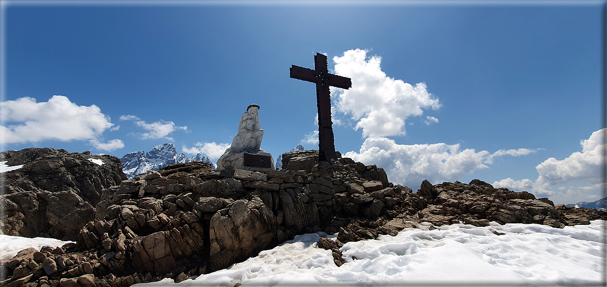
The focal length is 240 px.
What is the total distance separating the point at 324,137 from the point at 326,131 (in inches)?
18.3

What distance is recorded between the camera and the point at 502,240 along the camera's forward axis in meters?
7.47

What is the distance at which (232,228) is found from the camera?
7875 millimetres

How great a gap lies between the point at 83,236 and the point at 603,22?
1515 cm

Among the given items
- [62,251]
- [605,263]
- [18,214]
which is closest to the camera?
[605,263]

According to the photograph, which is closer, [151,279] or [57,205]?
[151,279]

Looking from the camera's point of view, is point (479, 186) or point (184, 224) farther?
point (479, 186)

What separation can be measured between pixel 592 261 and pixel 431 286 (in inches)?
179

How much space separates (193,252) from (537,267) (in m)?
9.37

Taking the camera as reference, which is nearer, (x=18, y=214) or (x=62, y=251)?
(x=62, y=251)

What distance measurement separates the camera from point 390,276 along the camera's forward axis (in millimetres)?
5699

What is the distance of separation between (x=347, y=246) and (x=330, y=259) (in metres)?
0.92

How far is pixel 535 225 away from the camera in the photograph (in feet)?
27.9

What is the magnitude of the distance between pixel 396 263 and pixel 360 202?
14.1 feet

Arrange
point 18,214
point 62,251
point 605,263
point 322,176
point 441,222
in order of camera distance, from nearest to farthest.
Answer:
1. point 605,263
2. point 62,251
3. point 441,222
4. point 322,176
5. point 18,214

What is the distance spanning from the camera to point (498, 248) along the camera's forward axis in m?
6.83

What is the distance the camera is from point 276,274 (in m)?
6.27

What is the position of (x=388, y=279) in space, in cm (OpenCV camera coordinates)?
(197, 316, 554)

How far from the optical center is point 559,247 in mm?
6840

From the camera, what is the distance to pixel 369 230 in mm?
8805

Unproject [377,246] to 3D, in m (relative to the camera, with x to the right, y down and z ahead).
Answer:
(2.31, 3.21, 7.42)

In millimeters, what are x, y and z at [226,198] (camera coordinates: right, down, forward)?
(-2991, 2122, 9234)

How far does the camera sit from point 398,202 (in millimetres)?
10938
